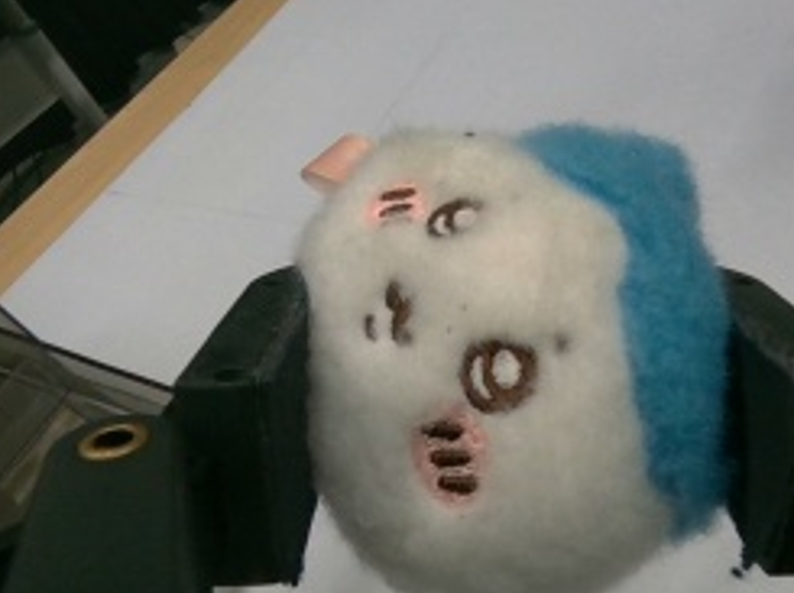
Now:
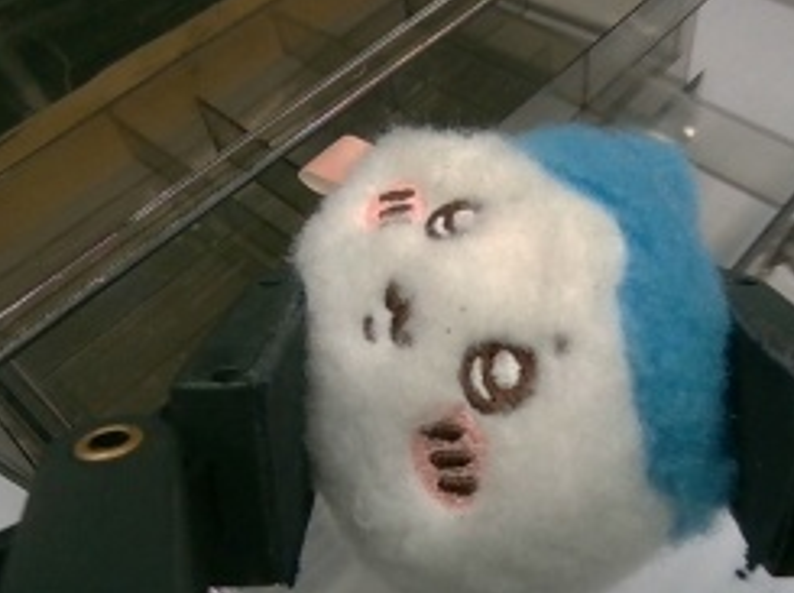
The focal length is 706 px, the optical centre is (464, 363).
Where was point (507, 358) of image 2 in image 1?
moved
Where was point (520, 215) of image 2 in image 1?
moved
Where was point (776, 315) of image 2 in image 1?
on the gripper
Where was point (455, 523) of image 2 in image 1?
moved
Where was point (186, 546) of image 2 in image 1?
on the gripper
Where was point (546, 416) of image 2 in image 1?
moved
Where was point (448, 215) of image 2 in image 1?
moved
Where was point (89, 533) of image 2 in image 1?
on the gripper
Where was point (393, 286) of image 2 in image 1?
moved
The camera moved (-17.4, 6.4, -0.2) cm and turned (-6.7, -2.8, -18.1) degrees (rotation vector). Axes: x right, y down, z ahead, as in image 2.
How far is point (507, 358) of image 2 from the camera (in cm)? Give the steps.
Match in image 1: it moved, so can't triangulate
Estimated depth ≈ 7.5 cm
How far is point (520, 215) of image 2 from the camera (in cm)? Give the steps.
Match in image 1: it moved, so can't triangulate
Estimated depth ≈ 8.0 cm
